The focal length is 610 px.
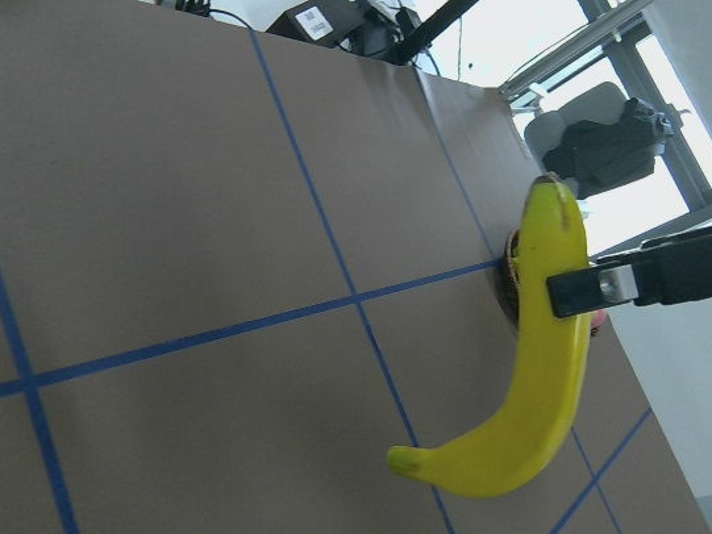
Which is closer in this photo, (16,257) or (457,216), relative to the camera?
(16,257)

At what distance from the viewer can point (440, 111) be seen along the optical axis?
4.568 ft

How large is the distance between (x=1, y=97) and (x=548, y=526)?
911 mm

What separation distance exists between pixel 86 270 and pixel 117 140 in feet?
0.547

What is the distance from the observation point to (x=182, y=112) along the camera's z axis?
735 millimetres

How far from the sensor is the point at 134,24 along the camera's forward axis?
2.432 ft

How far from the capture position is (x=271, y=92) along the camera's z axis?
0.903 m

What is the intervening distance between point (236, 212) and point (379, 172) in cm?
38.0

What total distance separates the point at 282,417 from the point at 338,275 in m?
0.244

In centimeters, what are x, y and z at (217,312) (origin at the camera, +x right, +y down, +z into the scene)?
(-14.4, 4.7, 63.6)

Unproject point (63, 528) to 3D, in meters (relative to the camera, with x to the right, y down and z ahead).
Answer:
(-0.209, 0.187, 0.437)

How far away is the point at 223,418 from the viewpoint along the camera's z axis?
58.1 centimetres

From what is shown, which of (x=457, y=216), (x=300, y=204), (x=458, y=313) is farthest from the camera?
(x=457, y=216)

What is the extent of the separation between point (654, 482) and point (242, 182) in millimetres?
1151

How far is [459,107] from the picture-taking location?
4.873ft

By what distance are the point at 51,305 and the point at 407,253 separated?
0.593 meters

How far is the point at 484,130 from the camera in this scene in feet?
5.070

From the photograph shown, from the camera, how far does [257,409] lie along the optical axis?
2.026 ft

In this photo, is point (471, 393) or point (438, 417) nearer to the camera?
point (438, 417)

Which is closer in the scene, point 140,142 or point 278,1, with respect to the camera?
point 140,142

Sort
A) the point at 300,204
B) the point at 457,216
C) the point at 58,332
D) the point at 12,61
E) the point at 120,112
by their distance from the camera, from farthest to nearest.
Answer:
the point at 457,216 > the point at 300,204 > the point at 120,112 > the point at 12,61 > the point at 58,332

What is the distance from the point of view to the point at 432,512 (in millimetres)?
748

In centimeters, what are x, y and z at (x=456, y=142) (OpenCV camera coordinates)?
(22.6, -28.1, 137.7)
